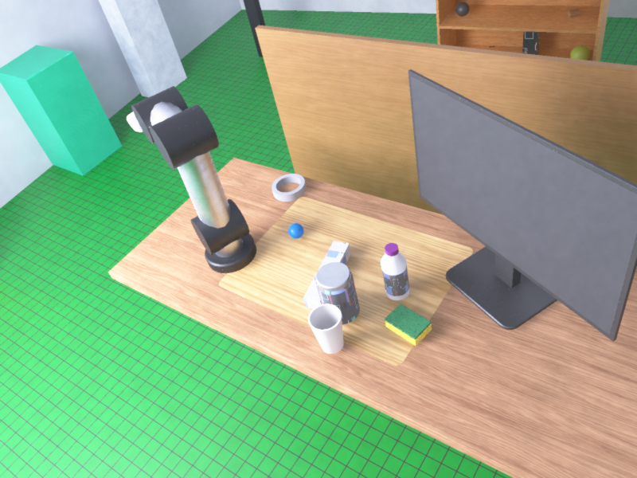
How far does the camera sit from the cup @ (324, 321) (feet)? -> 4.2 ft
Need depth of the spot at (522, 231) from the camera. (Unit: feet) -> 3.7 ft
How far away does the monitor @ (525, 213) sit from the point where this was shot (feet)? -> 3.6 ft
Hey, which is nearer the camera, the ball @ (295, 230) or the spot at (534, 305)? -> The spot at (534, 305)
What's the straight distance from the monitor @ (525, 213) over to the jar @ (338, 289) (feet)? -> 1.4 ft
